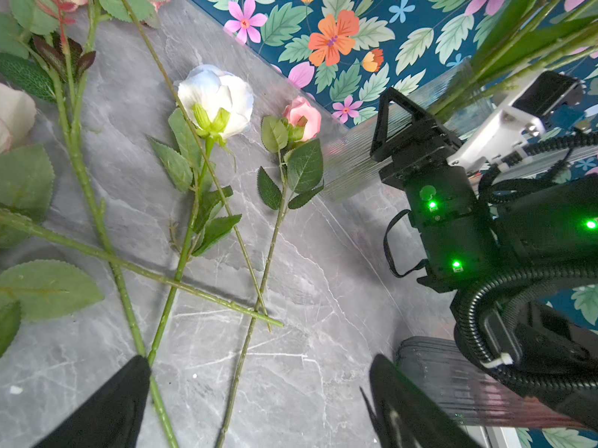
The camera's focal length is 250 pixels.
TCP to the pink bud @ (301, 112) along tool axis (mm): 299
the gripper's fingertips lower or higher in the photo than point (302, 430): higher
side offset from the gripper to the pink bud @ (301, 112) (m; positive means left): -0.05
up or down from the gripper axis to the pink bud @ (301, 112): up
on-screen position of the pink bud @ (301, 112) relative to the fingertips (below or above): above
